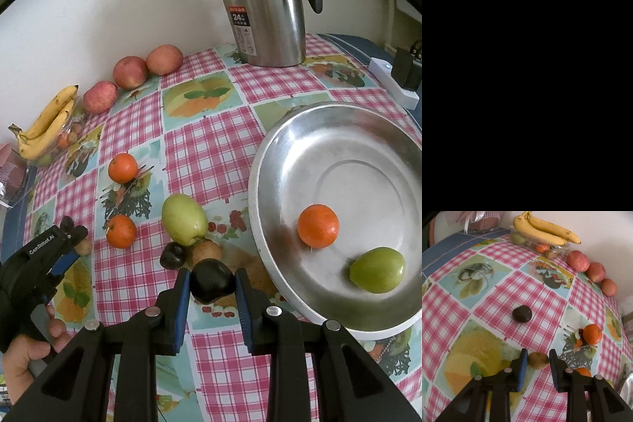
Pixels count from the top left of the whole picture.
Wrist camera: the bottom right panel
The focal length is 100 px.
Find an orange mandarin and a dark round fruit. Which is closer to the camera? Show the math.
Orange mandarin: at (592, 334), depth ~ 15.5 cm
Dark round fruit: at (522, 314), depth ~ 13.0 cm
Depths: 13.0 < 15.5
Closer: dark round fruit
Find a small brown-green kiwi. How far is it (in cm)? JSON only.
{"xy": [538, 360], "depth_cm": 11.4}
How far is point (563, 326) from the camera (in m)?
0.170
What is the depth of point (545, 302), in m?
0.174
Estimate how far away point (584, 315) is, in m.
0.201
